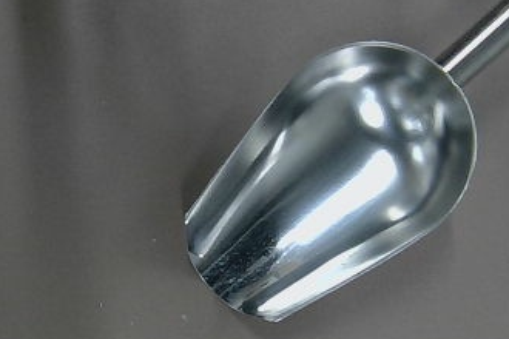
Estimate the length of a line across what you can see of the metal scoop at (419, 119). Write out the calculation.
Real span ≈ 8.4 cm
Edge pixels: (346, 46), (472, 172)
Span in the image = √((472 − 346)² + (172 − 46)²) = 178 px
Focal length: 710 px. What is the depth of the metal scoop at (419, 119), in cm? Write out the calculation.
Distance from the camera = focal length × real span ÷ span in the image = 710 × 8.4 ÷ 178 = 33.5 cm
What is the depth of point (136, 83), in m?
0.378
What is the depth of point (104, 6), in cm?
38.0
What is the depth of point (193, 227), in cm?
36.0
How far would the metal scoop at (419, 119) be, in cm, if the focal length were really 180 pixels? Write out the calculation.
Distance from the camera = focal length × real span ÷ span in the image = 180 × 8.4 ÷ 178 = 8.5 cm
